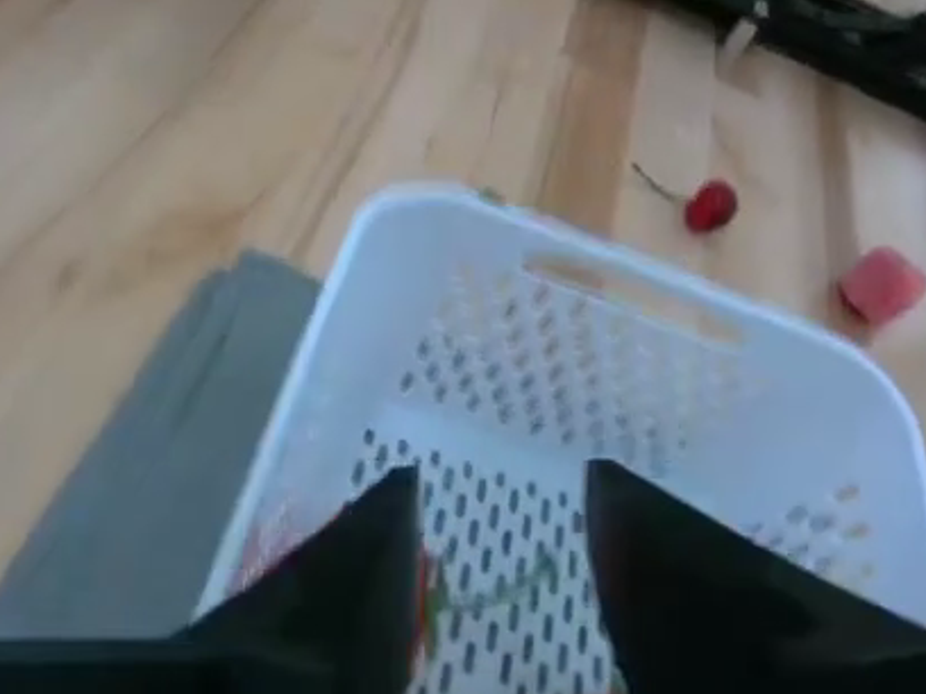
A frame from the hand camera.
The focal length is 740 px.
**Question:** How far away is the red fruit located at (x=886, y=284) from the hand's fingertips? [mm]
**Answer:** 298mm

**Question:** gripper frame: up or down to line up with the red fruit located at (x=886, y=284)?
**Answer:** down

